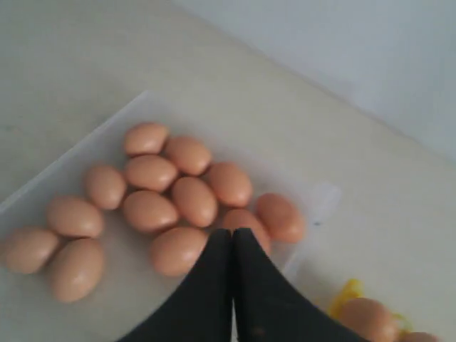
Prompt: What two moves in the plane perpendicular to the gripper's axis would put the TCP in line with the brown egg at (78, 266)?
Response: 12.8 cm left, then 12.3 cm down

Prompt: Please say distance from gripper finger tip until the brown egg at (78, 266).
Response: 23.6 cm

